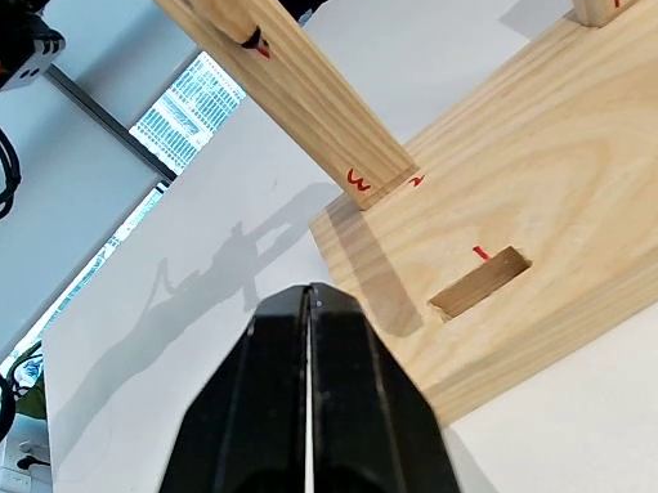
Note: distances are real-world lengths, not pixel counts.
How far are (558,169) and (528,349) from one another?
0.240 feet

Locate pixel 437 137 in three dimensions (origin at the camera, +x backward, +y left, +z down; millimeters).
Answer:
(-225, -60, -60)

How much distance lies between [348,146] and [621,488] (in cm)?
16.6

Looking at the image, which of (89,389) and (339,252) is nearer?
(339,252)

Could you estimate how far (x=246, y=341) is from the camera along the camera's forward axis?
0.239 ft

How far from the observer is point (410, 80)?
13.04 inches

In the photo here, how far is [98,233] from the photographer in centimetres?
132.3

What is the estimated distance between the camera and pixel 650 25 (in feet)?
0.583

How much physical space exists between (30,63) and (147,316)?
254 mm

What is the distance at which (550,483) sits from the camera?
0.118 metres

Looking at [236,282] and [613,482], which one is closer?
[613,482]

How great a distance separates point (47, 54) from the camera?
0.571 feet

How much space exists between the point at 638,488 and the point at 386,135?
165 mm

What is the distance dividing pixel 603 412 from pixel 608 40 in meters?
0.163

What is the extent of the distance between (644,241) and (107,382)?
38.2 cm

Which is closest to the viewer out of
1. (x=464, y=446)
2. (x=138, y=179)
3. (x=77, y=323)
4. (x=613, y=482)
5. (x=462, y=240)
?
(x=613, y=482)

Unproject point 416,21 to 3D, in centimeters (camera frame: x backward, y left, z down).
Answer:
(-39.7, -8.3, -21.6)

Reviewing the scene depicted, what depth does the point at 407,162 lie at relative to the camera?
0.213 m

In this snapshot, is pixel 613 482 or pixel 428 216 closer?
pixel 613 482

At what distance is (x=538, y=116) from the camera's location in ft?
0.609

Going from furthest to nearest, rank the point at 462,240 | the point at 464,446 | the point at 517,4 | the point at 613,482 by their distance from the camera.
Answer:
the point at 517,4, the point at 462,240, the point at 464,446, the point at 613,482

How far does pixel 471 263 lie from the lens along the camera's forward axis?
0.515 ft

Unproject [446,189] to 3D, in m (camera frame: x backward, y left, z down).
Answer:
(-0.194, -0.056, -0.027)
